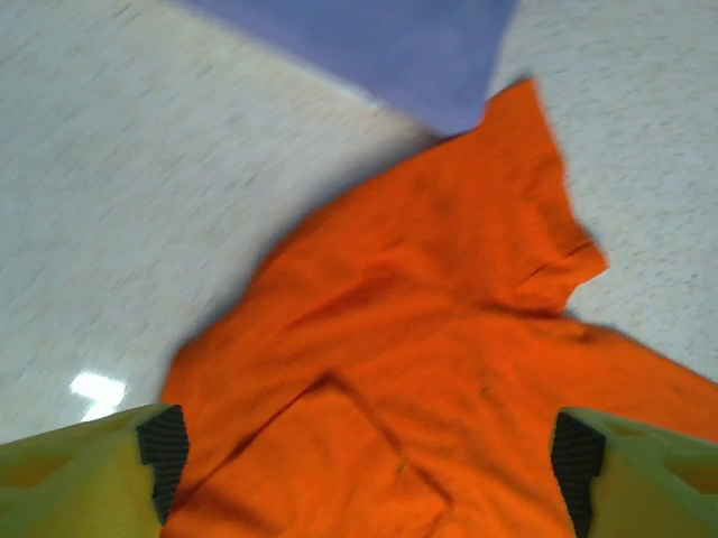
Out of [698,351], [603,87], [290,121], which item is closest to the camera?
[290,121]

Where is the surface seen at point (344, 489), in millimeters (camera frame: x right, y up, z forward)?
(-10, -164, 322)

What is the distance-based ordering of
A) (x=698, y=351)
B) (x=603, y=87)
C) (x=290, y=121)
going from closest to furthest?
(x=290, y=121)
(x=603, y=87)
(x=698, y=351)

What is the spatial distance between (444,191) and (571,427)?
0.227m

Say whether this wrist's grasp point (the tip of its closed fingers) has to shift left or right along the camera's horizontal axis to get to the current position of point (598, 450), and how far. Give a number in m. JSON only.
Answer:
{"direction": "right", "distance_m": 0.041}

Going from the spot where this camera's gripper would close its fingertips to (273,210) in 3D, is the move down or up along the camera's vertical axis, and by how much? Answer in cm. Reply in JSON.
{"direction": "up", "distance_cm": 7.2}

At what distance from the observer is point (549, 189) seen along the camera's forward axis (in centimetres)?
31.9

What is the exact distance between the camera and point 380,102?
0.260 metres

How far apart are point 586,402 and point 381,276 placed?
220mm

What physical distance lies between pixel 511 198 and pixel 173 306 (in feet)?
0.795

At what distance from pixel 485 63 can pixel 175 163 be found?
7.90 inches

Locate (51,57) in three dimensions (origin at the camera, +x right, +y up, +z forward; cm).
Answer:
(-17.0, 11.6, 23.8)

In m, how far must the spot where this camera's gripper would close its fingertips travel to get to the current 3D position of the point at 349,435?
0.237

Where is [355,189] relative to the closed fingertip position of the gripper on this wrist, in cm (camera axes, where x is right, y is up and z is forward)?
(-0.4, 8.4, 18.4)

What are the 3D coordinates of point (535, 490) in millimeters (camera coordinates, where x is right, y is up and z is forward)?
(151, -190, 370)

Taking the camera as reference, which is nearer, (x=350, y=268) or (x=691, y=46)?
(x=350, y=268)

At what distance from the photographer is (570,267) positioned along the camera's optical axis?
0.334m

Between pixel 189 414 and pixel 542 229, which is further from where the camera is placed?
pixel 542 229

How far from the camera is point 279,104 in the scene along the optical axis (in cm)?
27.0

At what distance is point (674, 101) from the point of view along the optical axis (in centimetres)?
33.5

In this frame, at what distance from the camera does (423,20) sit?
0.814 feet

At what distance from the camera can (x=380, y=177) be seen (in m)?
0.277

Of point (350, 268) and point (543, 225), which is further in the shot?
point (543, 225)

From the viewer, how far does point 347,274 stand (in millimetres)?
286

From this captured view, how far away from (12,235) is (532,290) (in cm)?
34.5

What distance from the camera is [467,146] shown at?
29.1 cm

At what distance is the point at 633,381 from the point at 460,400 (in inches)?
6.50
